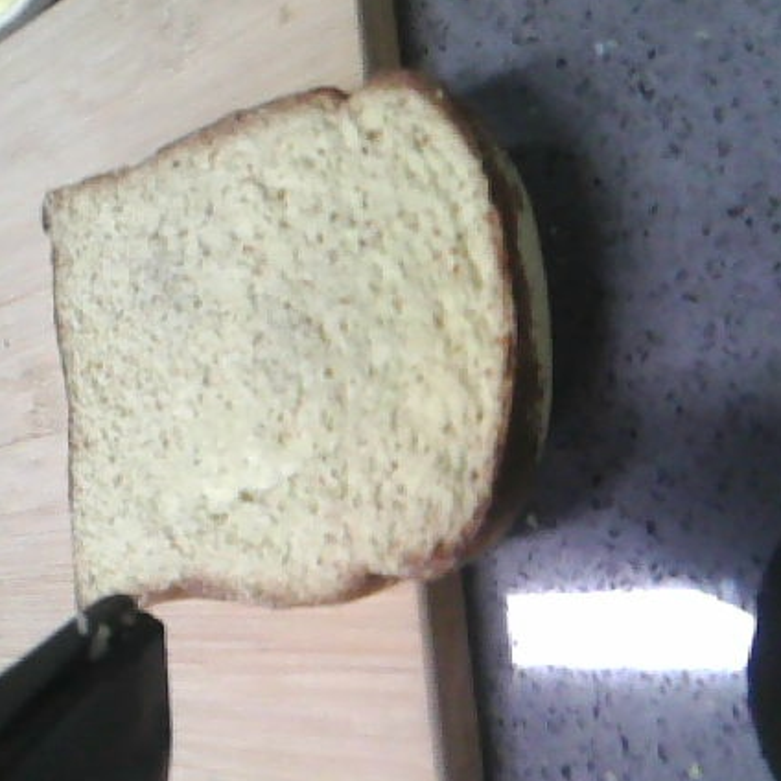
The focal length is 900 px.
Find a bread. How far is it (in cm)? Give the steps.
Position in the image: (301, 308)
Edges: (281, 99), (324, 600)
Size in the image = sqrt((324 - 281)^2 + (600 - 99)^2) = 503 px
Physical size ≈ 11.1 cm
Distance = focal length * physical size / size in the image = 900 * 11.1 / 503 = 19.9 cm
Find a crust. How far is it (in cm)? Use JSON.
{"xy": [522, 297], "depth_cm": 17.2}
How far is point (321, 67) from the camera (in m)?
0.223
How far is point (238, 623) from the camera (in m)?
0.237
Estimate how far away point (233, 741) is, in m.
0.236
